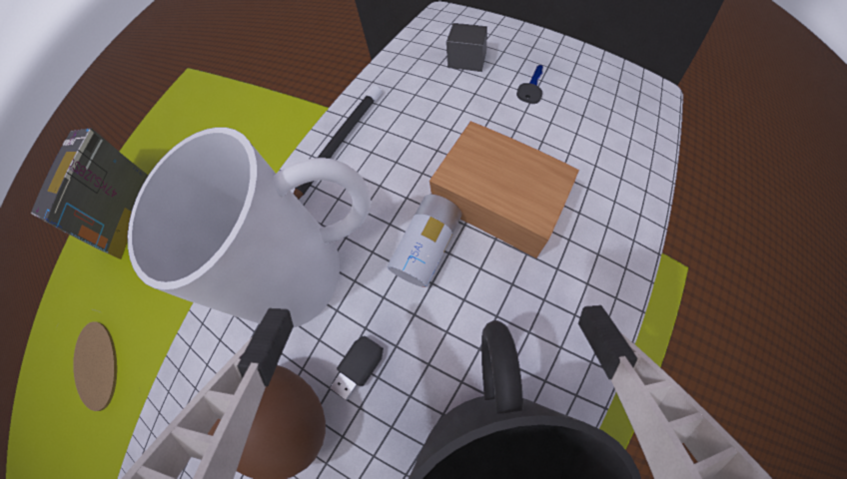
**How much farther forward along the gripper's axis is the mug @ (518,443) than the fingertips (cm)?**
Roughly 0.9 centimeters.

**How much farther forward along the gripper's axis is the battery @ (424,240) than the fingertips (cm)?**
Roughly 8.3 centimeters.

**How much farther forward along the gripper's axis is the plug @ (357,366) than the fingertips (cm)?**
Roughly 4.7 centimeters.

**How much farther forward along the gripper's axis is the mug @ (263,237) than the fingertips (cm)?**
Roughly 2.8 centimeters.

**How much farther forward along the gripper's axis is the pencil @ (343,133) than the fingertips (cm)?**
Roughly 17.1 centimeters.

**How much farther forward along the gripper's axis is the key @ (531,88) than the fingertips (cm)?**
Roughly 19.3 centimeters.

